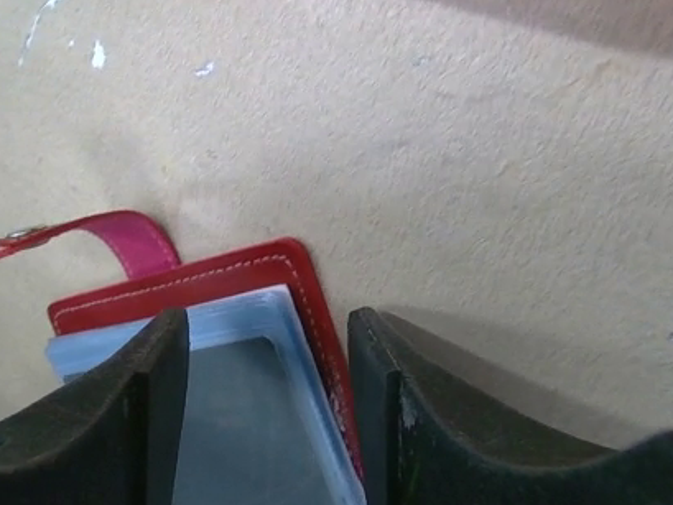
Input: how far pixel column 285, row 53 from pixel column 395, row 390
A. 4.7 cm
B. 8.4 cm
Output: B
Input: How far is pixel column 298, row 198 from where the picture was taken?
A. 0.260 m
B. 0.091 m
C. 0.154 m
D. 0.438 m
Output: C
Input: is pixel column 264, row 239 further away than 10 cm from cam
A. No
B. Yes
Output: B
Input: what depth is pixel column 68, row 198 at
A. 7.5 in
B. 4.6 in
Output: A
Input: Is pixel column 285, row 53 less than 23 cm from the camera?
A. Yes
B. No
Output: A
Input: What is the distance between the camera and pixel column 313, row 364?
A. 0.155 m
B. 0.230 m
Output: A
